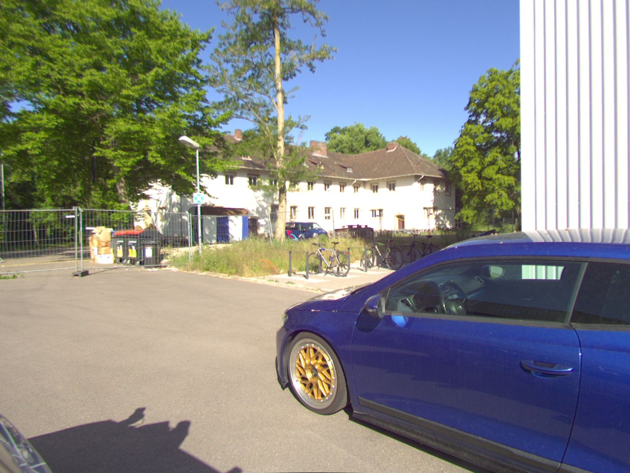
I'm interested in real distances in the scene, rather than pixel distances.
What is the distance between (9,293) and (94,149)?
1112 centimetres

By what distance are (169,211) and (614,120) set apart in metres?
35.3

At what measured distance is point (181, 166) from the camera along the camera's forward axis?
19.9m

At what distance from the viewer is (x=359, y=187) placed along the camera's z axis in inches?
2083

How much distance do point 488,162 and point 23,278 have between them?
4062cm

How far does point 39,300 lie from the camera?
28.1ft

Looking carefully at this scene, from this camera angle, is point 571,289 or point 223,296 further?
point 223,296

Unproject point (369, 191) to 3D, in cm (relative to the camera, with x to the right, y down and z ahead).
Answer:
(735, -588, 5289)

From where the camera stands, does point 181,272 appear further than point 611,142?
Yes

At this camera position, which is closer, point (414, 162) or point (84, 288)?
point (84, 288)

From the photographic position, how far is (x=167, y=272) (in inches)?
598

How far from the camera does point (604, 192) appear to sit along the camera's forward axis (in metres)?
5.56

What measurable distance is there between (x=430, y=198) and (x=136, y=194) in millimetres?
38099

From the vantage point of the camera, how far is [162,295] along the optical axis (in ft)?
30.8

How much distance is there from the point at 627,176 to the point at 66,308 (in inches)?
379

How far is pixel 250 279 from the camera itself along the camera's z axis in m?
11.4

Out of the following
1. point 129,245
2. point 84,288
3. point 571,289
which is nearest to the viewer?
point 571,289

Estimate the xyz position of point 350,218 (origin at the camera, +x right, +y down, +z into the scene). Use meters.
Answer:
(4.65, -2.25, 51.58)

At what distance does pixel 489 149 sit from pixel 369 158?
1679 cm

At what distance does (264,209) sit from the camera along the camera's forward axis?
42303 millimetres

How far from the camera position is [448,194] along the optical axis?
5371 cm

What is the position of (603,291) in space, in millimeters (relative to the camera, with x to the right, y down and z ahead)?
(1370, 256, 1859)

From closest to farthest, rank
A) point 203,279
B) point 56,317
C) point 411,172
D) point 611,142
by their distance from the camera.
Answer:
1. point 611,142
2. point 56,317
3. point 203,279
4. point 411,172
